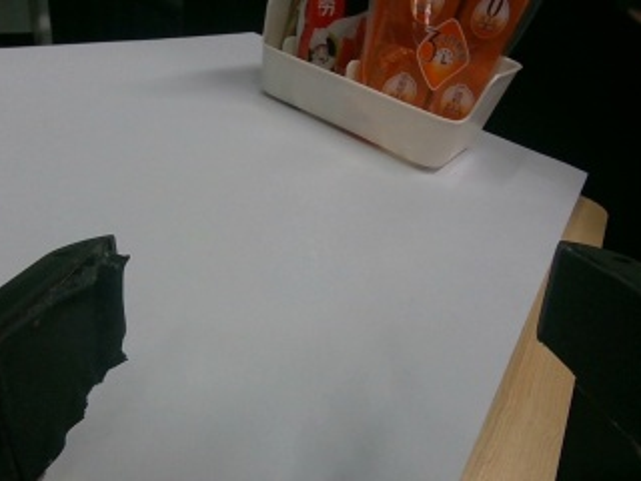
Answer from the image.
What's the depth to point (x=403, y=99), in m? 0.396 m
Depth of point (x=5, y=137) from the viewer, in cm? 27.8 cm
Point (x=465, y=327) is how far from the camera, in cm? 24.8 cm
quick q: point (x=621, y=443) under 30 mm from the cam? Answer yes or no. No
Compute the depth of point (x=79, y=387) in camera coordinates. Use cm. 7.1 cm
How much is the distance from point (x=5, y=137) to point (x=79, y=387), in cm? 28.6 cm
